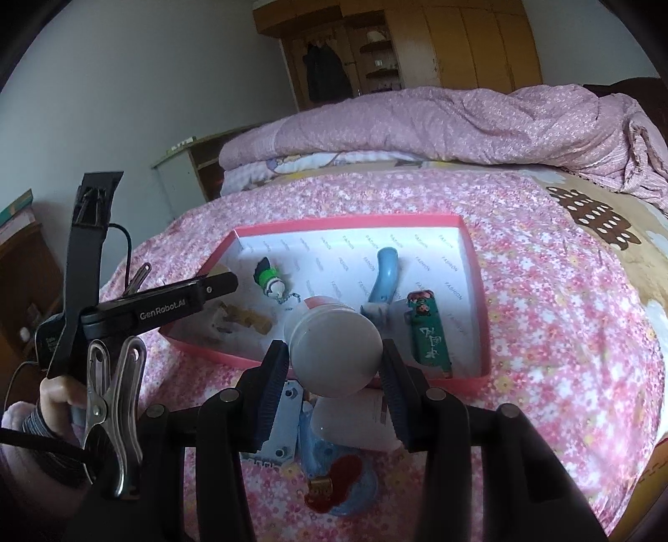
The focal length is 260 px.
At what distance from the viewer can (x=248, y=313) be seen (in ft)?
0.761

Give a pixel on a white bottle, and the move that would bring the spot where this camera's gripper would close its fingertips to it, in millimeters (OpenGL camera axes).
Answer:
(336, 355), offset (0, 5, 24)

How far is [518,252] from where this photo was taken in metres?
0.201

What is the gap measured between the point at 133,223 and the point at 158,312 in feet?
5.185

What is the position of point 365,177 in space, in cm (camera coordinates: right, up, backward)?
(6.7, 22.2, -51.6)

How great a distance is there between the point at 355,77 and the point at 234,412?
3648 millimetres

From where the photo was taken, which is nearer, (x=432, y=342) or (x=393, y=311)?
(x=432, y=342)

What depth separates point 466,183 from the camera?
406mm

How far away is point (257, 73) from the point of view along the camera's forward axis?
2.066 m

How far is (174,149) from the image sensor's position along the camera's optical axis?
1.169 m

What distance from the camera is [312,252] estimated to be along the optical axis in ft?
0.963

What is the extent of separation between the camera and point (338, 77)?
2525 millimetres

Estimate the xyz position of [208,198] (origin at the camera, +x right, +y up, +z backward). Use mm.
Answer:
(-756, 497, -1357)

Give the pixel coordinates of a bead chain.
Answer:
[270, 280]

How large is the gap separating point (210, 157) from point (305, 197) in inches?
50.88

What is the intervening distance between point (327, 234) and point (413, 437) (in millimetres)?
253

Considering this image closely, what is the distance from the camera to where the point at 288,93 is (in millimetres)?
2700

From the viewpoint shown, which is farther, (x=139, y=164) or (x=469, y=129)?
(x=139, y=164)

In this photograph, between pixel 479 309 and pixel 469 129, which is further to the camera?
pixel 469 129
